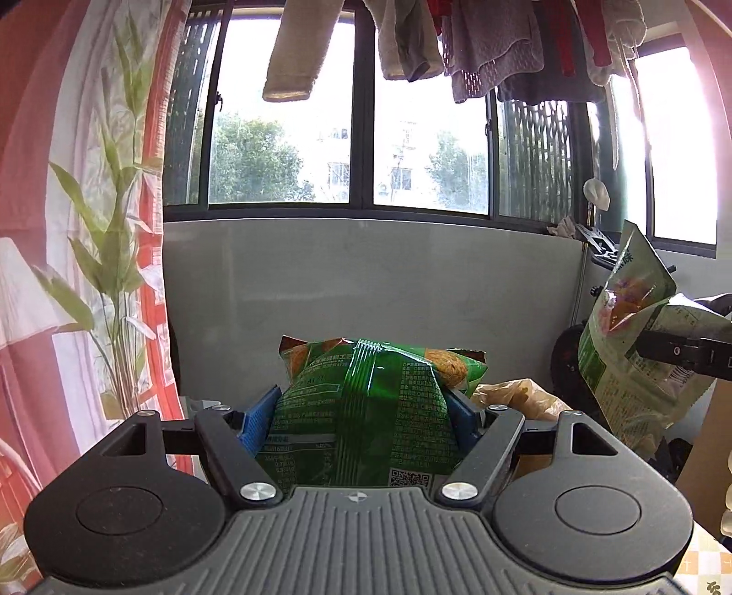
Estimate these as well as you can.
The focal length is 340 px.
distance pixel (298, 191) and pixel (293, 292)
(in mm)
That's roughly 472 millimetres.
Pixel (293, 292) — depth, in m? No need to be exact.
Estimated at 1.44 metres.
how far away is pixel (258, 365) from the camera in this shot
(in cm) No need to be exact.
146 centimetres, roughly.
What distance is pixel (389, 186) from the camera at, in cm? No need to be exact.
That's 159 centimetres.
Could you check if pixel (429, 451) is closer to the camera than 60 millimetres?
No
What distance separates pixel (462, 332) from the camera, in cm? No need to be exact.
Close to 167 centimetres.
